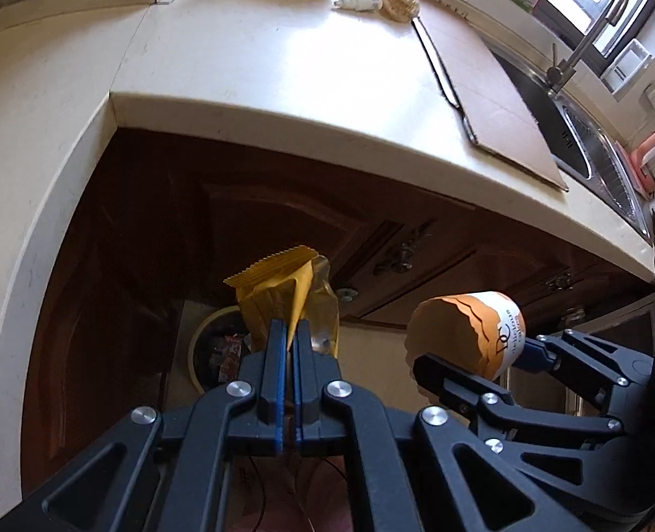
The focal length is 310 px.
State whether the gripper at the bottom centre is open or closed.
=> closed on the wrapper
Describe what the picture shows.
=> Two black grippers hold a crumpled yellow wrapper and an orange and white paper cup in front of a kitchen counter with dark wooden cabinets, with a round bin on the floor below.
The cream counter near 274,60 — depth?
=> About 24.5 cm.
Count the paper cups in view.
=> one
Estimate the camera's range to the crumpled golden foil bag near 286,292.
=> About 14.1 cm.
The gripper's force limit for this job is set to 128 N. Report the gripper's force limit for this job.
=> 128 N
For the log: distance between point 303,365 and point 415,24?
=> About 53.7 cm.
